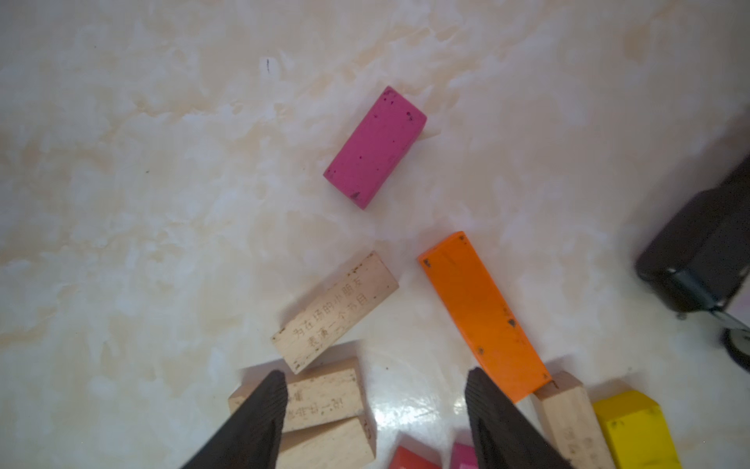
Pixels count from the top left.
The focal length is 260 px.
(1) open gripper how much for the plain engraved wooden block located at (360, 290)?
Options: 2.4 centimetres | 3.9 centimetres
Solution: 2.4 centimetres
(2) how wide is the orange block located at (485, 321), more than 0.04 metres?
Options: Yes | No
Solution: No
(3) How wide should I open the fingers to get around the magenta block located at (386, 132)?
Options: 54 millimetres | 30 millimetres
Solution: 30 millimetres
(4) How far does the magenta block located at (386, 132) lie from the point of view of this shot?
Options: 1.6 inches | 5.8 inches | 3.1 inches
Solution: 5.8 inches
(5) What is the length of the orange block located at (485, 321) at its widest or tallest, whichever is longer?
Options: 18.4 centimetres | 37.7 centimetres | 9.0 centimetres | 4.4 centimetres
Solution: 9.0 centimetres
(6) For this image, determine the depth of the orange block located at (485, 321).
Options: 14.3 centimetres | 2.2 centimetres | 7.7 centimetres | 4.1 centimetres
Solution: 14.3 centimetres
